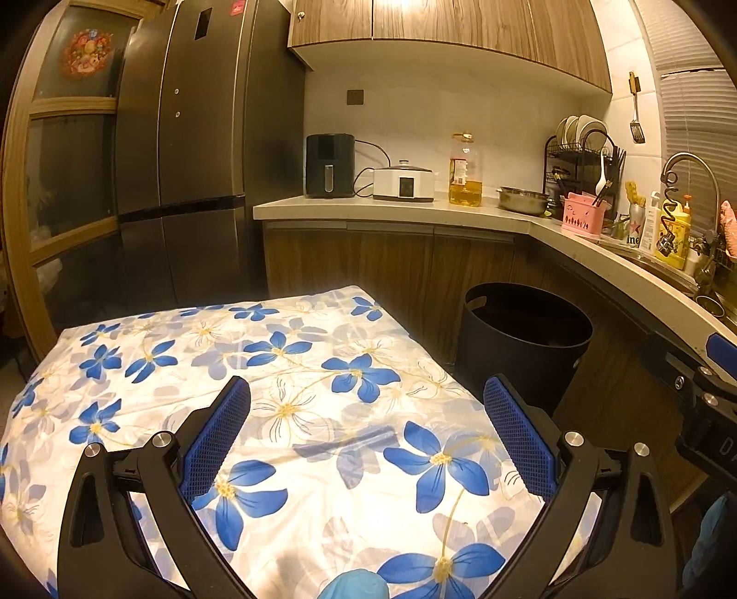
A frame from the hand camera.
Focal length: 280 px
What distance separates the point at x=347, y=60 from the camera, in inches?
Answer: 40.5 in
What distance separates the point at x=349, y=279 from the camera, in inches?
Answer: 40.2 in
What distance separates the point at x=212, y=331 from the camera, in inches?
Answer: 17.0 in
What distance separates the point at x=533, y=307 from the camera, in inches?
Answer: 19.0 in
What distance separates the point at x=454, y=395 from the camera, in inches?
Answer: 13.5 in
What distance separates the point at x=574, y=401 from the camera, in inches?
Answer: 21.0 in
